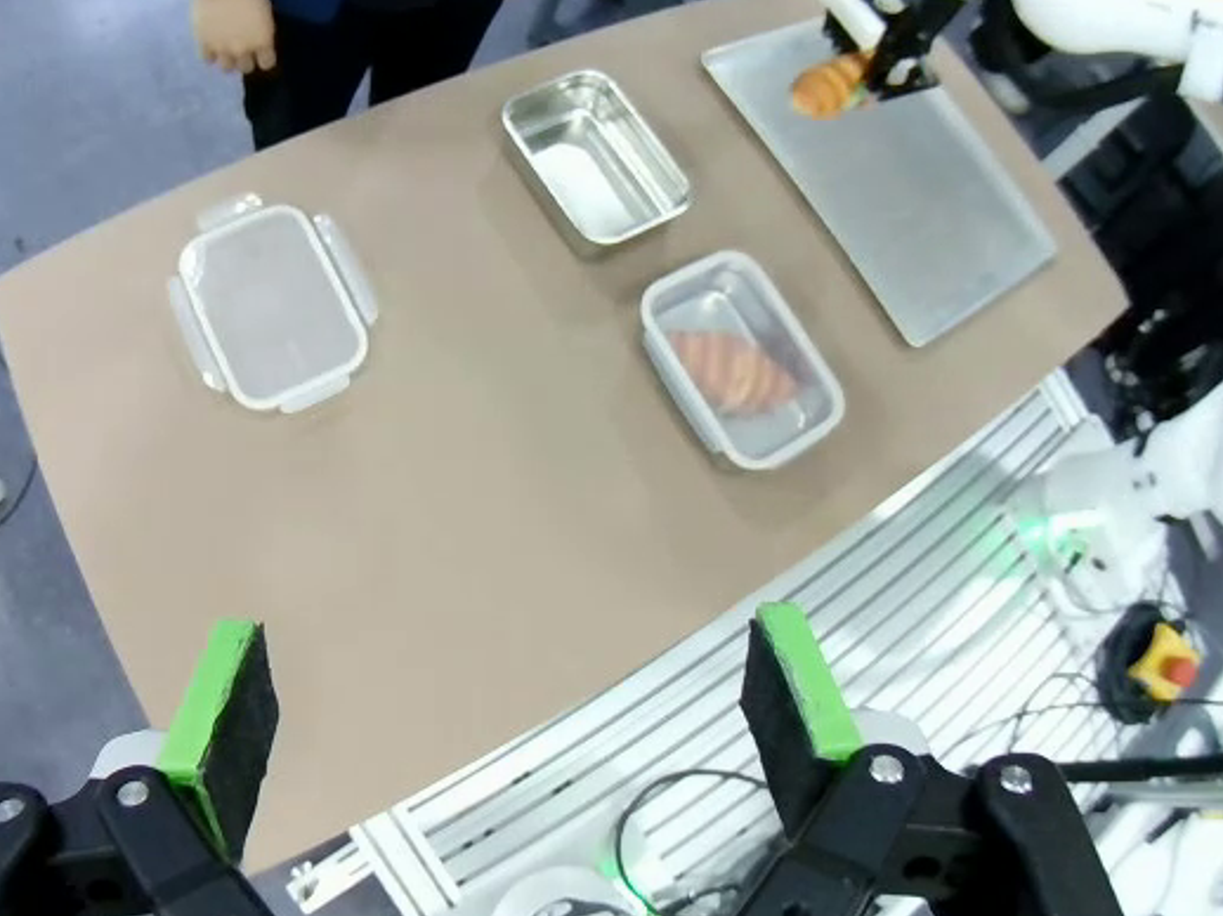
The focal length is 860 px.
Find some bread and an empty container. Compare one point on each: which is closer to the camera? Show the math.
Bread: pixel (827, 83), depth ≈ 70.0 cm
Empty container: pixel (600, 154), depth ≈ 85.6 cm
Depths: 70.0 < 85.6
Closer to the camera: bread
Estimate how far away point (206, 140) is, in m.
1.84
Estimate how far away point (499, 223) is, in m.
0.81
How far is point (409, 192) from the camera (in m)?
0.81
